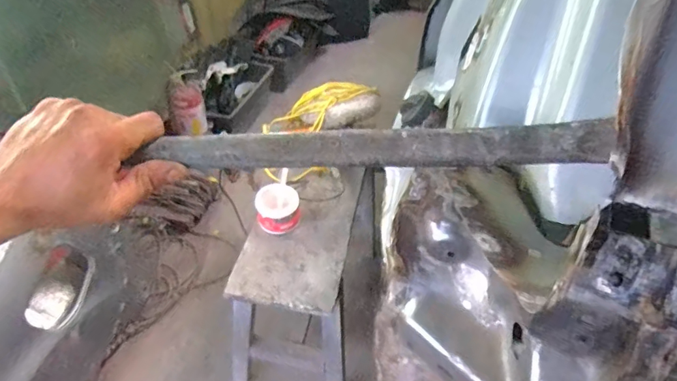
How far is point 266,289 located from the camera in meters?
1.039

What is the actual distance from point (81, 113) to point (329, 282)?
0.780 m

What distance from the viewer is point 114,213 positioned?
1.157 ft

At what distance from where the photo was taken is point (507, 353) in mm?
466

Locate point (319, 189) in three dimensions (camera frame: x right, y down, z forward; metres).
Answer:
(-0.051, -0.003, 1.250)

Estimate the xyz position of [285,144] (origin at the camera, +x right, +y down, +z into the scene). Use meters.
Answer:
(-0.041, -0.036, 0.364)

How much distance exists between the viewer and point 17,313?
1.303 meters

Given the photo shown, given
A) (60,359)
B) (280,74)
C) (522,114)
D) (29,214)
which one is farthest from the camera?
(280,74)

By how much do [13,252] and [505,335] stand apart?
1338 mm

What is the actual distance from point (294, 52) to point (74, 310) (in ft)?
5.913

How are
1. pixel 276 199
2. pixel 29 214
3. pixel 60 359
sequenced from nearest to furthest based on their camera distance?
pixel 29 214 < pixel 276 199 < pixel 60 359

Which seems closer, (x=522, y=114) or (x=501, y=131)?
(x=501, y=131)

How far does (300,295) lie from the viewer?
103.2 cm

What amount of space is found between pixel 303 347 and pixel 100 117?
3.789 feet

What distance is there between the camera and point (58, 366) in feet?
4.545

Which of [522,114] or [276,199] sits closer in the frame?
[522,114]

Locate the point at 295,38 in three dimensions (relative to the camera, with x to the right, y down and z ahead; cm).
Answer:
(-24.8, -88.0, 271.3)

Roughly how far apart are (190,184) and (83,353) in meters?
0.752

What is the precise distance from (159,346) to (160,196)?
0.592 m

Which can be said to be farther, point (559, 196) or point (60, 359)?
point (60, 359)

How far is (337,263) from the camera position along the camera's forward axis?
43.26 inches

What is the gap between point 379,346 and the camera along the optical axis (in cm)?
57.8

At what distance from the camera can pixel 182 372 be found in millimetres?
1576
